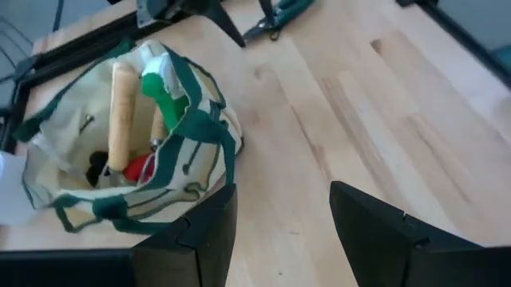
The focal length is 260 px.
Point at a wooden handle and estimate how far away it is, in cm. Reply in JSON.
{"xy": [124, 76], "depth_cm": 27.0}
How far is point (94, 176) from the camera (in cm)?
27.8
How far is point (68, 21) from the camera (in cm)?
242.4
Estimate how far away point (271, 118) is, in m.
0.354
